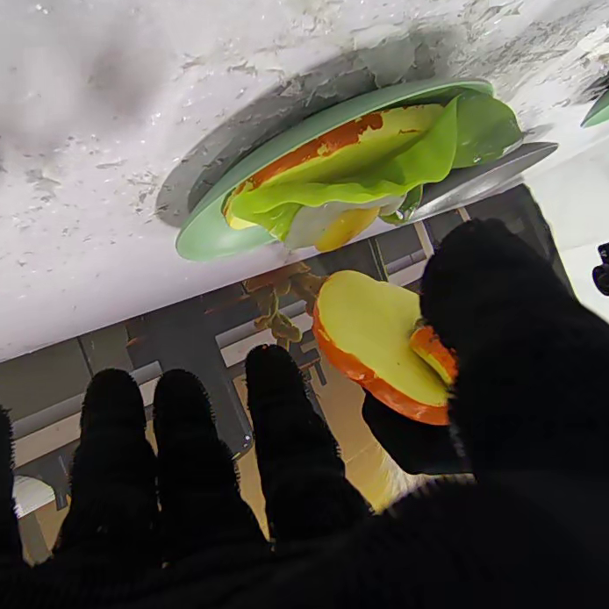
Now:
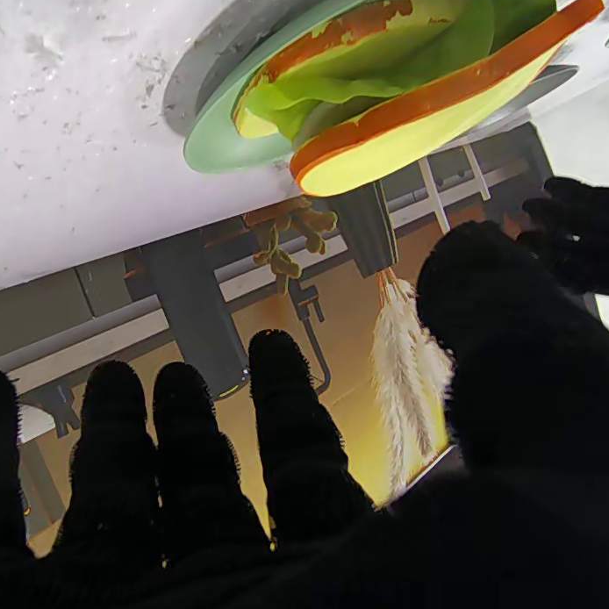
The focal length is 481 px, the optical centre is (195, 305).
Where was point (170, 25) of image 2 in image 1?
[158, 151]
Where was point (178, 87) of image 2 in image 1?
[169, 193]
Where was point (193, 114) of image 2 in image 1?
[186, 211]
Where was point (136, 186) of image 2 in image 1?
[135, 269]
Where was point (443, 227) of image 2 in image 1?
hidden
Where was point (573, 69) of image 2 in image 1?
[553, 146]
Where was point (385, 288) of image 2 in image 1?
hidden
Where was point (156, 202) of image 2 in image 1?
[155, 279]
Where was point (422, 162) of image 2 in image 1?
[418, 225]
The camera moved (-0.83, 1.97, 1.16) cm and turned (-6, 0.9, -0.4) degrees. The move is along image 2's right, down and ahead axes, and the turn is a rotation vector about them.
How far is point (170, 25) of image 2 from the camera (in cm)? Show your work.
Same point in image 1: (158, 151)
Lens distortion: small
Corrected for the turn = (158, 151) rotated by (6, -0.9, 0.4) degrees = (150, 93)
Shift in y = 93 - 25 = 68 px
Pixels from centre = 93 - 305 = -212 px
Depth = (focal length * move down - pixels from centre * move ahead) / shift = (481 * 1.97 - (-212) * 1.16) / 68 = (947.57 - (-245.92)) / 68 = 1193.49 / 68 = 17.6 cm
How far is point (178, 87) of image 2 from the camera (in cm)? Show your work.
Same point in image 1: (169, 193)
Lens distortion: small
Corrected for the turn = (169, 193) rotated by (6, -0.9, 0.4) degrees = (161, 138)
Shift in y = 138 - 87 = 51 px
Pixels from centre = 138 - 305 = -167 px
Depth = (focal length * move down - pixels from centre * move ahead) / shift = (481 * 1.97 - (-167) * 1.16) / 51 = (947.57 - (-193.72)) / 51 = 1141.29 / 51 = 22.4 cm
